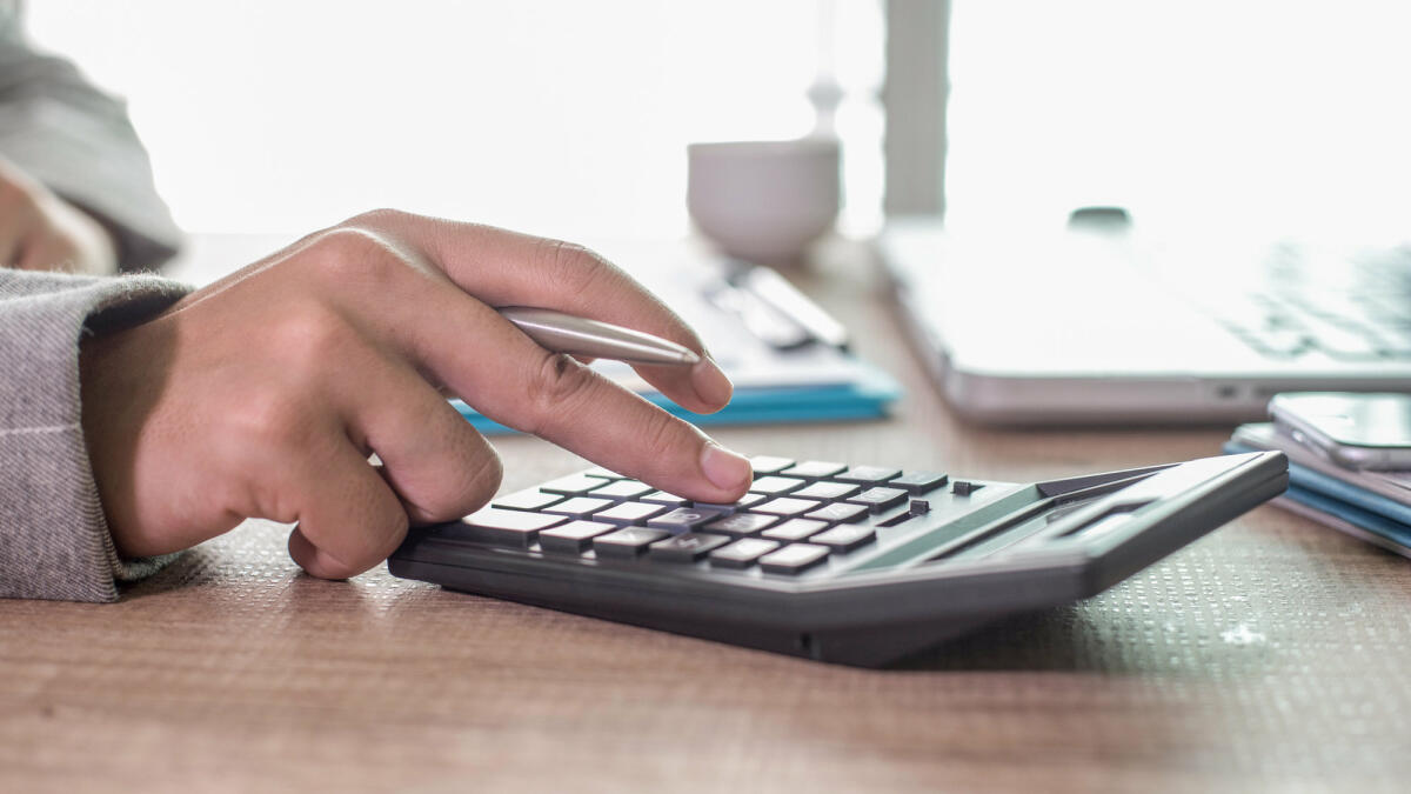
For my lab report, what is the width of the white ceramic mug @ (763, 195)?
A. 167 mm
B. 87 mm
B
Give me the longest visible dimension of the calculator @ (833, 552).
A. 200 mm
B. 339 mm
A
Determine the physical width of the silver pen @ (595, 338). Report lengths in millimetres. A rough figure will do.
9 mm
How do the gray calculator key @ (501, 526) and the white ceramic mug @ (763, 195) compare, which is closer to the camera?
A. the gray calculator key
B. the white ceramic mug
A
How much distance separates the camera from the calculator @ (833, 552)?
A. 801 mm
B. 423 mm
B
